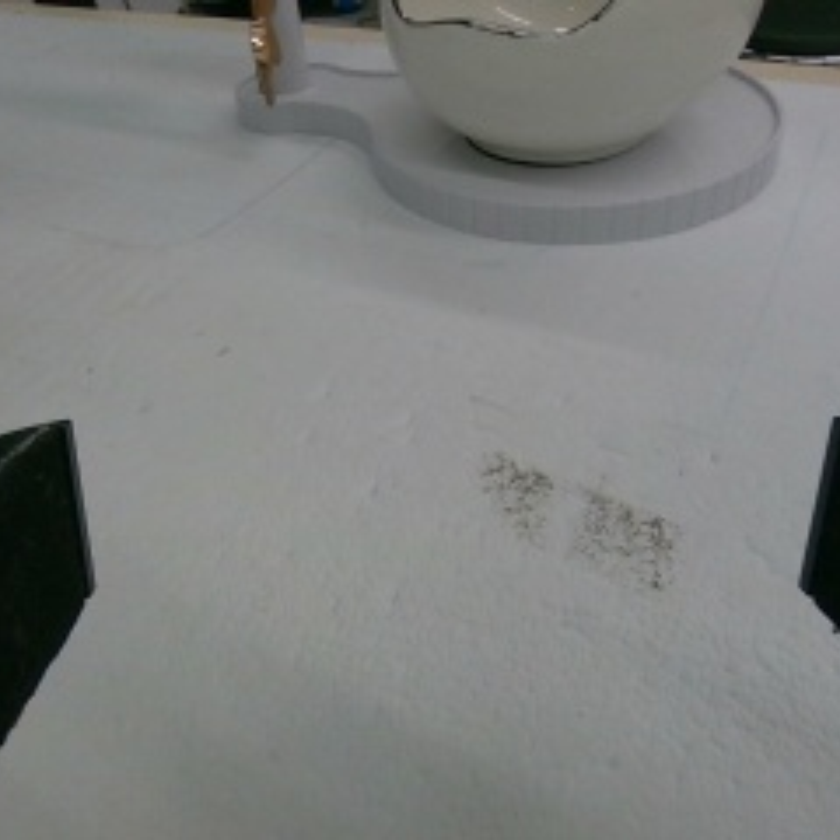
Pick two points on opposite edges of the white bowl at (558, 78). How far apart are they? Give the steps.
Real span ≈ 10.5 cm
Opposite edges: (407, 82), (708, 82)
Span in pixels = 708 - 407 = 301 px
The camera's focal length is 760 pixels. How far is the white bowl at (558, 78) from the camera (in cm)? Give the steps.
Depth = focal length × real span / span in pixels = 760 × 10.5 / 301 = 26.5 cm
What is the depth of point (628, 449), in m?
0.200
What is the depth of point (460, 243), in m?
0.282
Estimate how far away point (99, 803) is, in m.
0.147
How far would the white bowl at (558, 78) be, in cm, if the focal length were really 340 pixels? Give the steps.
Depth = focal length × real span / span in pixels = 340 × 10.5 / 301 = 11.9 cm
